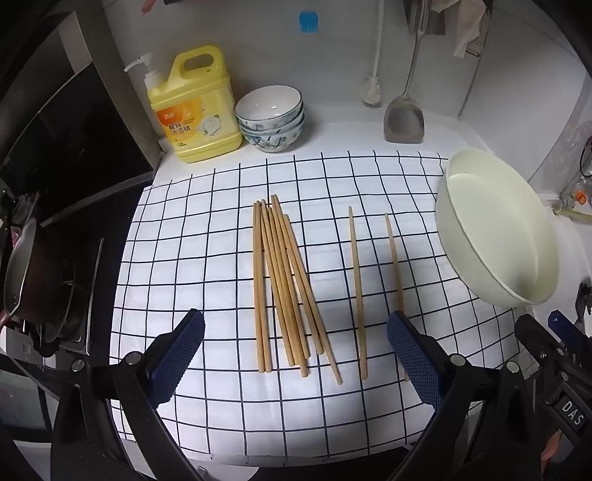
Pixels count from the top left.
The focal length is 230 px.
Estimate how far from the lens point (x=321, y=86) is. ~363 millimeters
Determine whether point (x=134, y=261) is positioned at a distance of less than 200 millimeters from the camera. No
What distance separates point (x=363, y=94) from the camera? ~372 millimeters
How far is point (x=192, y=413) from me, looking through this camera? ~204 millimeters
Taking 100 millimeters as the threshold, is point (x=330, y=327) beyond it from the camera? Yes
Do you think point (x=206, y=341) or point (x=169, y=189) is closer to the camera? Point (x=206, y=341)
